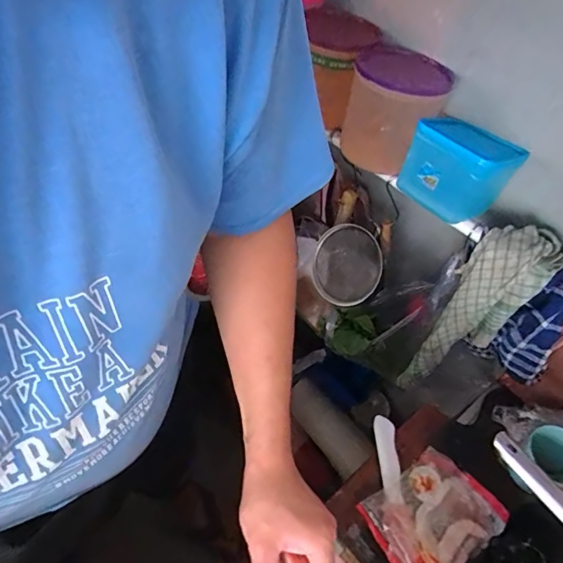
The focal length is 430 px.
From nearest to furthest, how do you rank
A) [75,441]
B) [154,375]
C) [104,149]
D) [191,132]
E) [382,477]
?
[104,149]
[191,132]
[75,441]
[154,375]
[382,477]

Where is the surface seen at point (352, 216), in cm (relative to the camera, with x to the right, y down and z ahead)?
(14.5, -13.2, 88.1)

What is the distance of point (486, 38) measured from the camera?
0.71 m

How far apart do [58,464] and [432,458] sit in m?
0.47

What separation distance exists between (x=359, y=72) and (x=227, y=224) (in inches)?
14.90

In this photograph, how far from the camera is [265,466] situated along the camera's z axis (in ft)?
1.30

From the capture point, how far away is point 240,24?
8.98 inches

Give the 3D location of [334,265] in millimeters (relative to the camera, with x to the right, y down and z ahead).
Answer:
(109, -32, 886)

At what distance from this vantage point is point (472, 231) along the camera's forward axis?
0.63 meters

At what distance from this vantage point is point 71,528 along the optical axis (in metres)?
0.69

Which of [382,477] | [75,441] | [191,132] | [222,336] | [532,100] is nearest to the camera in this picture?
[191,132]

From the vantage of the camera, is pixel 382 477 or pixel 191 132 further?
pixel 382 477

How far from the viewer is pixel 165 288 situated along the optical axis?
0.30 m

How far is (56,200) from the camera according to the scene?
0.21m

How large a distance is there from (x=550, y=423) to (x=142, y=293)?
0.57 meters

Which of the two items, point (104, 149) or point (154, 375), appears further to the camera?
point (154, 375)

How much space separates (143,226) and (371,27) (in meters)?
0.64

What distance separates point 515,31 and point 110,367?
0.73 m

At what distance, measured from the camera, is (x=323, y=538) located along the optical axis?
37.4 cm

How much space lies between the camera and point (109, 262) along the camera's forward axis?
0.25m

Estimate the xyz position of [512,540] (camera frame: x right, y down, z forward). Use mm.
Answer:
(273, 305, 510)

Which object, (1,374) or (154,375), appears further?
(154,375)
